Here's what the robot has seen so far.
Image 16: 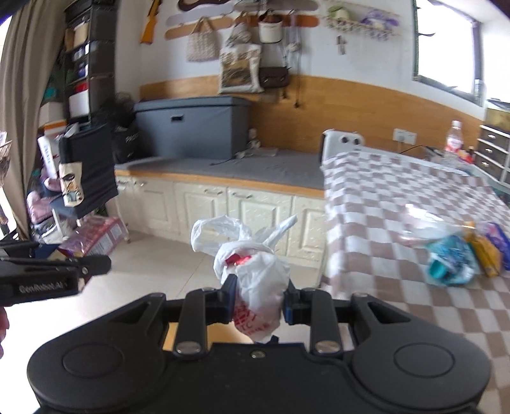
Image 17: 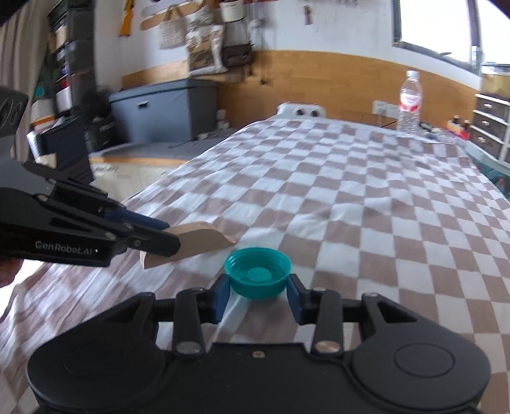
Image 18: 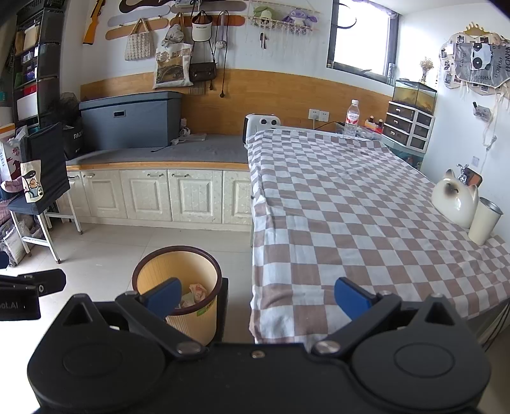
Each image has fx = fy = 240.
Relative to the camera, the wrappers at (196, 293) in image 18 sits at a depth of 70.1 cm.
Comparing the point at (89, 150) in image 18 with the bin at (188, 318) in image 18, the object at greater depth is the point at (89, 150) in image 18.
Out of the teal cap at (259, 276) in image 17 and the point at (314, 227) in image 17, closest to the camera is the teal cap at (259, 276) in image 17.
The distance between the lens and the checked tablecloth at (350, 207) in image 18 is 48.1 cm.
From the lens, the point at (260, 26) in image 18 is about 132.5 cm away.
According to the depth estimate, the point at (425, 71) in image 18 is 109.6 cm from the camera.
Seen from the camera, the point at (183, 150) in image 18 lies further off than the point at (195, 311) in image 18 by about 88.5 cm.
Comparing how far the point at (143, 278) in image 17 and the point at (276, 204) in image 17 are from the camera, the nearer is the point at (143, 278) in image 17.
